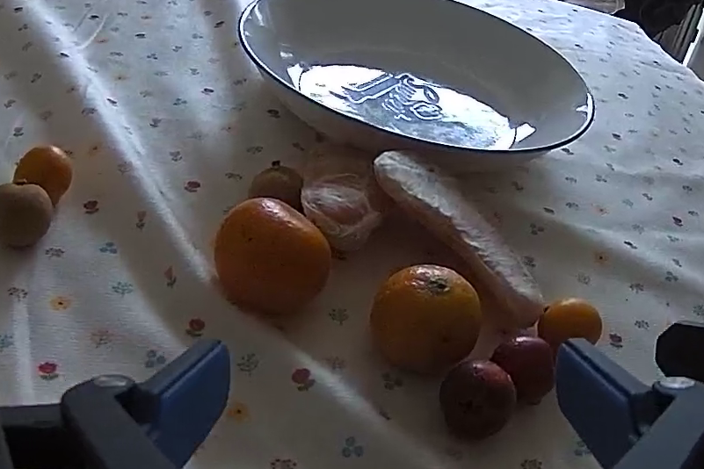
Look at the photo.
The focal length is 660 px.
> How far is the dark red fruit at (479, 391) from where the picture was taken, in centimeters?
20.6 centimeters.
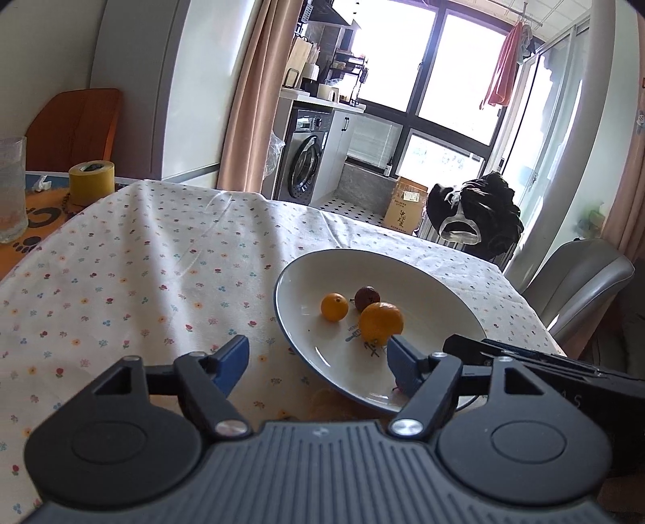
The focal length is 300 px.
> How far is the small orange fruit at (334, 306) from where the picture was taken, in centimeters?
26.9 centimeters.
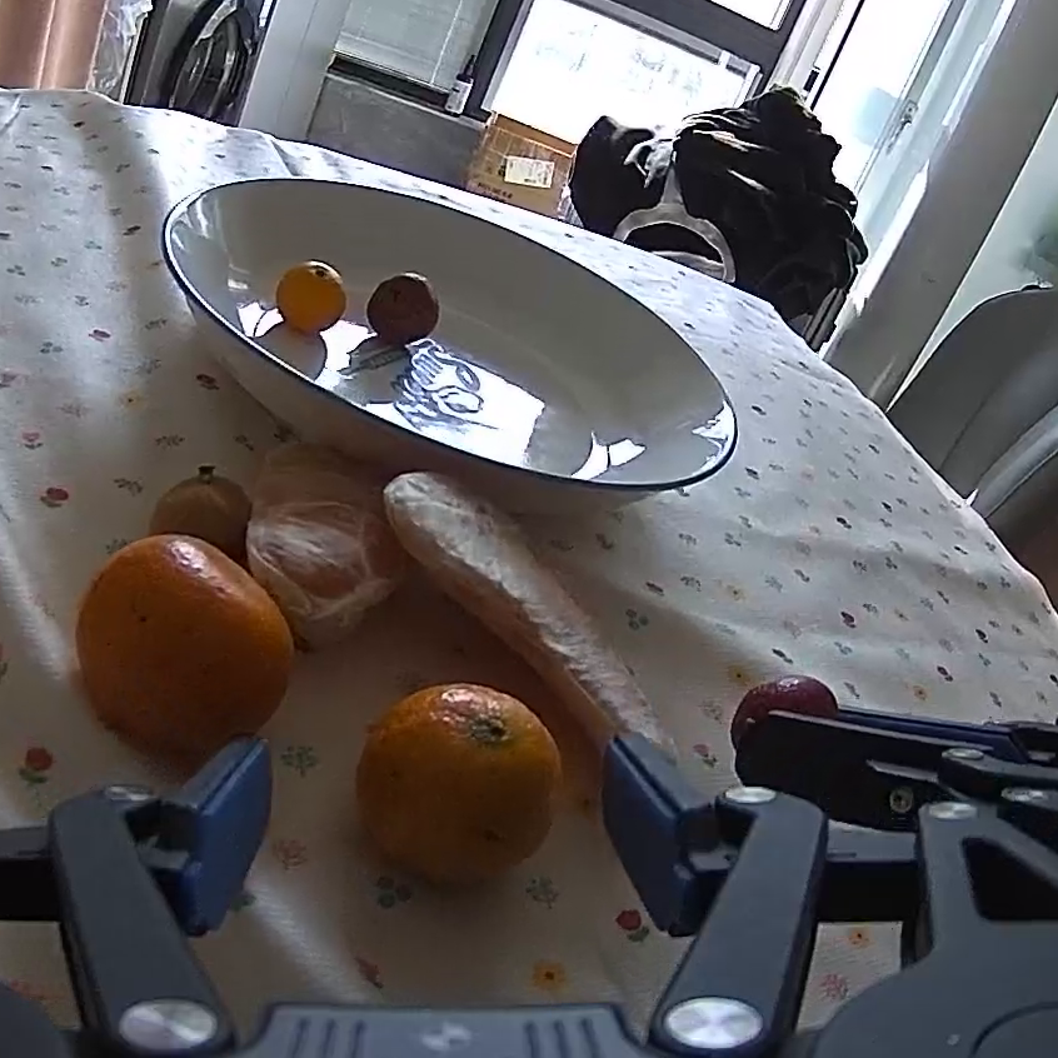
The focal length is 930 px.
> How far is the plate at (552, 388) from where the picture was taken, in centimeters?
35.9 centimeters.
